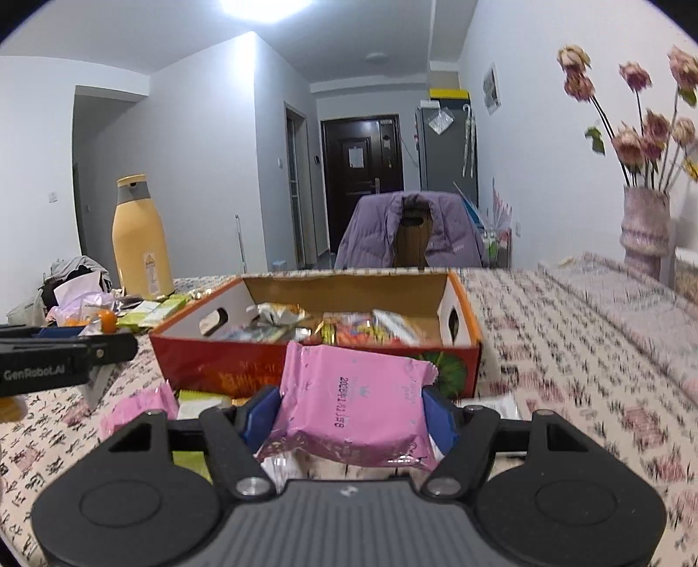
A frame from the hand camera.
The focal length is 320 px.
does point 471,375 sit closer to the lens than point 205,360 does
Options: No | Yes
=> Yes
does point 501,459 sit closer to the lens than point 546,372 does
Options: Yes | No
=> Yes
does point 626,327 sit closer to the lens than point 213,106 does
Options: No | Yes
=> Yes
Can you estimate how far point 585,114 is from point 546,372?
Options: 27 centimeters | 109 centimeters | 54 centimeters
=> 109 centimeters
Roughly how far is point 213,106 from point 501,459 in the actual scene?
Options: 153 centimeters | 331 centimeters
=> 331 centimeters
How far is point 585,114 from where the picture was taken?
Options: 151 centimeters | 75 centimeters
=> 75 centimeters
